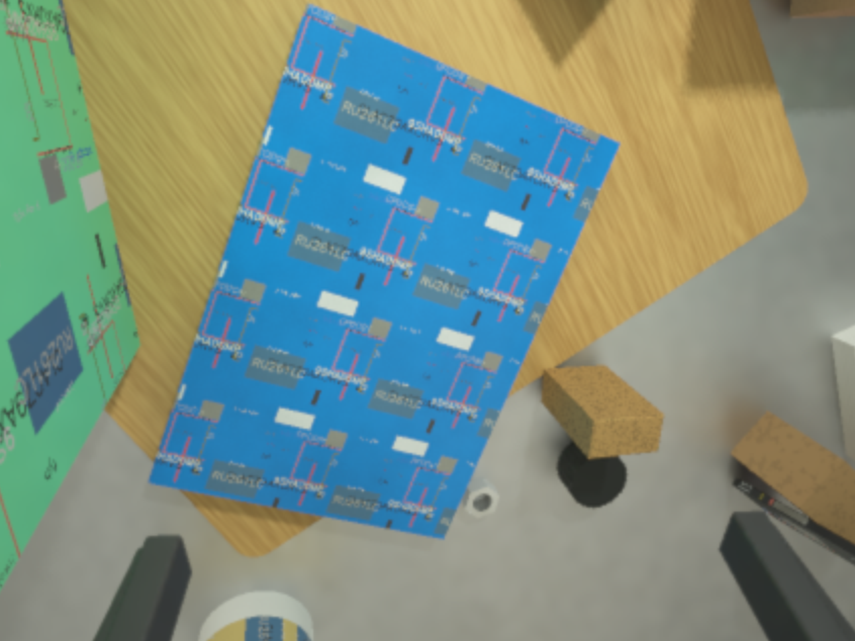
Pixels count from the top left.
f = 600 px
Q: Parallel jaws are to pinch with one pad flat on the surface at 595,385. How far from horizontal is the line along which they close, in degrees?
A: 0°
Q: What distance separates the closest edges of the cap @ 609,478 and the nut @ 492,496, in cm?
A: 3.4 cm
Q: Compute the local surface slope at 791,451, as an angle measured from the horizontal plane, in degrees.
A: 90°
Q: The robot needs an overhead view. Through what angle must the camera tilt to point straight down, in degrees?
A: 25°
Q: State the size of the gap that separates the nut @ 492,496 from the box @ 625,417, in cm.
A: 4.9 cm
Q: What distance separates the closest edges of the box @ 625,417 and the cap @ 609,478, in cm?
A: 2.3 cm
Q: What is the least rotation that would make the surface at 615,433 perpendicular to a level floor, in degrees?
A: 90°
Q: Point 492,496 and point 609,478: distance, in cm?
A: 6.0 cm
